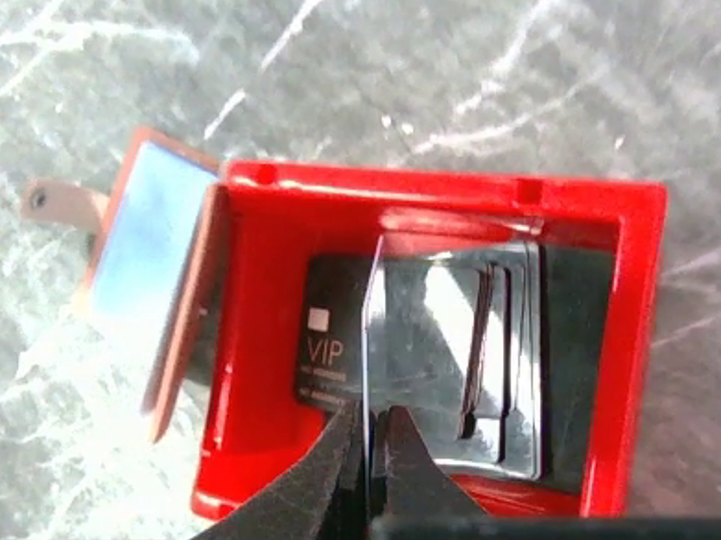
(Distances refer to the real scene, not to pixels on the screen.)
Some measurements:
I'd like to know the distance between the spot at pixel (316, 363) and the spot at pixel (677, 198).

15.6 centimeters

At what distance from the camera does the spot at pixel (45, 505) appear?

40.4 centimeters

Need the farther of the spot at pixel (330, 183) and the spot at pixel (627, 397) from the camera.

the spot at pixel (330, 183)

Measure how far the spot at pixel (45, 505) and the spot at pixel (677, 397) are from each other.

34.0 centimeters

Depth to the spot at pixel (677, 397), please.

24.1 centimeters

